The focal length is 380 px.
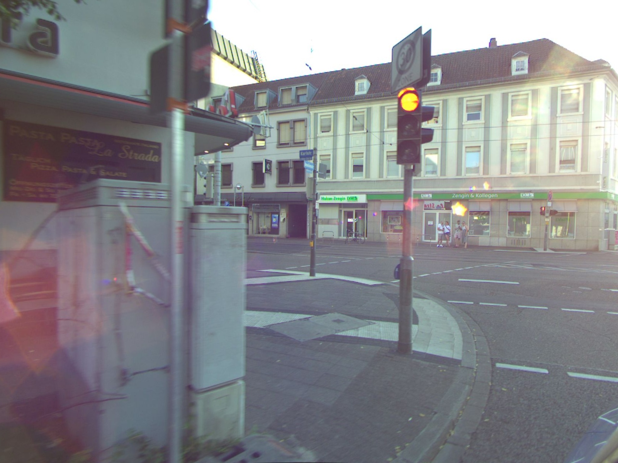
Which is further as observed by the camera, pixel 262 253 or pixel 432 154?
pixel 432 154

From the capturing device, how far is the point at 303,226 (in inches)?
1473

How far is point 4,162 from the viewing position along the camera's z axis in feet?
15.5

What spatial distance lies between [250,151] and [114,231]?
34592 mm

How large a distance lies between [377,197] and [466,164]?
690 cm

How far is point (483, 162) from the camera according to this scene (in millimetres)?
27649

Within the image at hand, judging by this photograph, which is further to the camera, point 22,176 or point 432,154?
point 432,154

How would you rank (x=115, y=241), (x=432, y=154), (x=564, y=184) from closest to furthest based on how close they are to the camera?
(x=115, y=241)
(x=564, y=184)
(x=432, y=154)

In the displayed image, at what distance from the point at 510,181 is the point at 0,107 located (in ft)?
93.9

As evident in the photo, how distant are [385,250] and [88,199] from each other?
1525 cm

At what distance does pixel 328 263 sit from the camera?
1387 centimetres

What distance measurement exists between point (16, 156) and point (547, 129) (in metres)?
29.5

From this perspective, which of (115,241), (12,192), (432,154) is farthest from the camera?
(432,154)

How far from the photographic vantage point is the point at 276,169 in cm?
3448

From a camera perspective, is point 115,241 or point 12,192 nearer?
point 115,241

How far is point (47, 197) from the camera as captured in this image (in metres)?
5.04

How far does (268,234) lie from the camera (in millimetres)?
34884

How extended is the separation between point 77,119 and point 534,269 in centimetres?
1306

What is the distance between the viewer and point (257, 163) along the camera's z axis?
122ft

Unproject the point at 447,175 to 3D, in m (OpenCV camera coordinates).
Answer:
(10.28, -3.98, 28.54)

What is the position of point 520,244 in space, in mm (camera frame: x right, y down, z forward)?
(14598, 864, 26738)

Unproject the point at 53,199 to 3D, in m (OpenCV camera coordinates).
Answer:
(-3.44, -0.41, 5.10)

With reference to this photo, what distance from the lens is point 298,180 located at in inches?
1548
